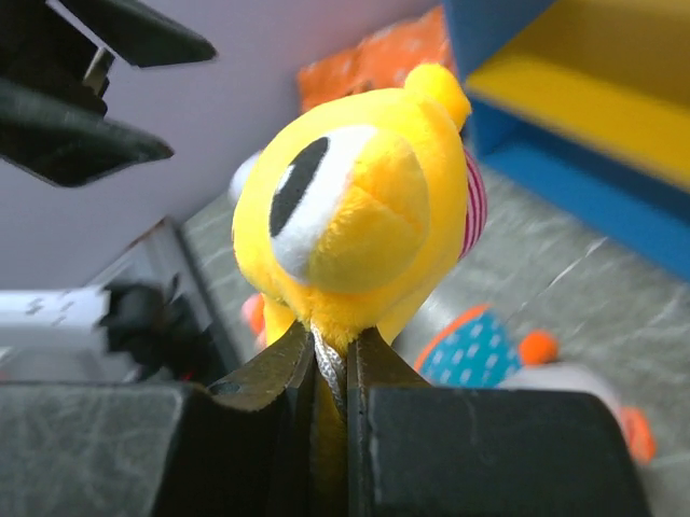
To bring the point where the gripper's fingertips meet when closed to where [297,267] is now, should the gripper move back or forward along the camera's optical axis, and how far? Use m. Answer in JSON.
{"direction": "back", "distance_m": 0.049}

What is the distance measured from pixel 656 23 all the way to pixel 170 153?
0.468 meters

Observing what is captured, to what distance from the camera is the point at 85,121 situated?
19.8cm

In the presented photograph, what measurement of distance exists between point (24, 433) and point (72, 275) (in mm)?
868

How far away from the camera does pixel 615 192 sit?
477mm

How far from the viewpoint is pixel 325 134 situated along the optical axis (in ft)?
0.372

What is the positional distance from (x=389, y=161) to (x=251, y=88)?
2.282 feet

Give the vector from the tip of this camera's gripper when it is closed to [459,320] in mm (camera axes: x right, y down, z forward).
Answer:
(106, 42, 251)

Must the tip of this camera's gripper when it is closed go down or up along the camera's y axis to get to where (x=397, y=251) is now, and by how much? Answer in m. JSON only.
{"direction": "up", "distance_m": 0.020}

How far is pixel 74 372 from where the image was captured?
664 millimetres

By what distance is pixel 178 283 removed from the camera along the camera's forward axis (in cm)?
67.8

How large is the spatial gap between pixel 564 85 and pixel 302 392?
0.447 metres

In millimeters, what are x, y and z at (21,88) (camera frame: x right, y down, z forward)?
(-154, -77, 194)

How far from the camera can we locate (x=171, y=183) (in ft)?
2.451

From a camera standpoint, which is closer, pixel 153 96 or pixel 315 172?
pixel 315 172

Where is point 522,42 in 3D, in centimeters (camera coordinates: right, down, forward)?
(18.8, -23.8, 46.6)

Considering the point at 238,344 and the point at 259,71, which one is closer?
the point at 238,344

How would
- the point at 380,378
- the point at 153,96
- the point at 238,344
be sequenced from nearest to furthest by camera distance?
the point at 380,378
the point at 238,344
the point at 153,96

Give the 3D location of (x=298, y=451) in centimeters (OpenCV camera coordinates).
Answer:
(-0.8, 2.8, 6.1)

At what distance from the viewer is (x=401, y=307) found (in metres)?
0.119

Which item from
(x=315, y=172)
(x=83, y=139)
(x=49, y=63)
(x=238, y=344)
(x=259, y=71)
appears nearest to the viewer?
(x=315, y=172)

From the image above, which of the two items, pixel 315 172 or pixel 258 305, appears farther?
pixel 258 305

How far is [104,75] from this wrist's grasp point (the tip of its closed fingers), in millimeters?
227

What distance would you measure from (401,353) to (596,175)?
312 millimetres

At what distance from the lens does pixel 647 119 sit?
14.11 inches

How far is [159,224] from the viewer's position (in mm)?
782

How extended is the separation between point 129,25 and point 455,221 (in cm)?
21.4
